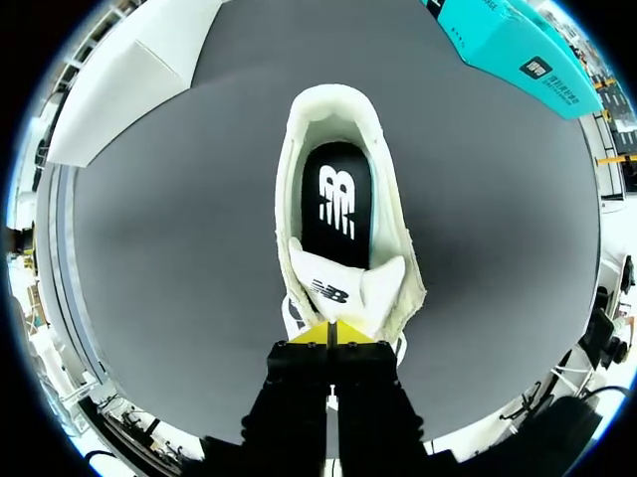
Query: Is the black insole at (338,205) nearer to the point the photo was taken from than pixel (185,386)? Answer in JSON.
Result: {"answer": true}
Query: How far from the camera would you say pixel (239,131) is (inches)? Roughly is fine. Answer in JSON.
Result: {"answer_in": 8}
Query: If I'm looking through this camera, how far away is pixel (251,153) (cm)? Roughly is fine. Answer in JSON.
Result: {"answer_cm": 19}
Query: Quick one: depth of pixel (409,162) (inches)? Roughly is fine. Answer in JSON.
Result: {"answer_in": 8}
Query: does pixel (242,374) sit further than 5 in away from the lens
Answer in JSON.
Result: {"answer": true}
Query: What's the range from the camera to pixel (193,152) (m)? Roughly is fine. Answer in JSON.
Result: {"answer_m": 0.19}
